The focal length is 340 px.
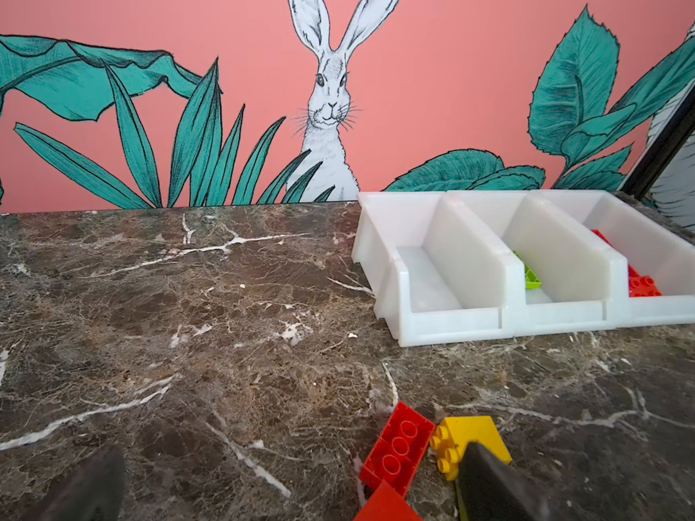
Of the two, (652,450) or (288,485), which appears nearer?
(288,485)

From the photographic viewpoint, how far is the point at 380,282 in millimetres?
389

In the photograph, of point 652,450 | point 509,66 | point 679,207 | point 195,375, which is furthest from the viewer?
point 679,207

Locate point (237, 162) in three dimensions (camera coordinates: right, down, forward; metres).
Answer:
(-0.171, -0.141, 0.509)

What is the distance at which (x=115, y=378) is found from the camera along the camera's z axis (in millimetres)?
276

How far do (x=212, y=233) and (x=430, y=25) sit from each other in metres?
0.400

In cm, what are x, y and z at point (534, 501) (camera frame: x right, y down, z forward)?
(3.7, 4.7, 7.8)

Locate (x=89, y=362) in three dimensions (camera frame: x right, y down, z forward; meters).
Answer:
(-0.237, 0.088, 0.281)

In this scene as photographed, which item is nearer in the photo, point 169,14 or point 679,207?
point 169,14

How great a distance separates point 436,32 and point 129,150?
17.96 inches

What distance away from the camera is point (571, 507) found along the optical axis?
0.289 m

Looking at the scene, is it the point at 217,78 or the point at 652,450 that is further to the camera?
the point at 217,78

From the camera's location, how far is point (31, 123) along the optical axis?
15.17 inches

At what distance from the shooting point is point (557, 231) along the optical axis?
45.4cm

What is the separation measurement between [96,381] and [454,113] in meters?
0.594

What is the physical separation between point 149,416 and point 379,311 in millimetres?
239

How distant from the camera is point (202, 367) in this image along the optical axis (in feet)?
0.994

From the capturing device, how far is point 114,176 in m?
0.455

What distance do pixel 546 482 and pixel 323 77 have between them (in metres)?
0.484

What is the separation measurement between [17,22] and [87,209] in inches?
8.82

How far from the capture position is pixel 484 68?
1.855 ft

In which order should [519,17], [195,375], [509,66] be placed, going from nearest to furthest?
[195,375]
[519,17]
[509,66]

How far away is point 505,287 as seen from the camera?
37.2 centimetres
